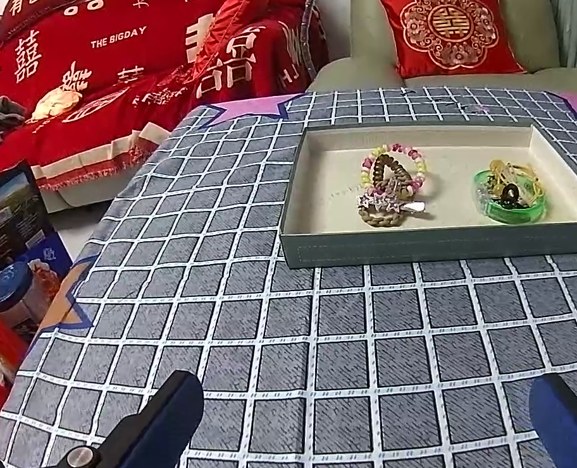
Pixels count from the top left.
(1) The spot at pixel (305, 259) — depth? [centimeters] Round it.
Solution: 31 centimeters.
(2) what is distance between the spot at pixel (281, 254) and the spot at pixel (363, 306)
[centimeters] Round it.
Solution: 9 centimeters.
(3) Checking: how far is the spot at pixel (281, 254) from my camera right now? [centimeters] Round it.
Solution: 33 centimeters.
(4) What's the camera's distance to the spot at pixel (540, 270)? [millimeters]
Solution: 264 millimeters.
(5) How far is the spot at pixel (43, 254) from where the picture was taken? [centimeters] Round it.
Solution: 60 centimeters.
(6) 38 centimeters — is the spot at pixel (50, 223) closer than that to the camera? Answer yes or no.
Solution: No.
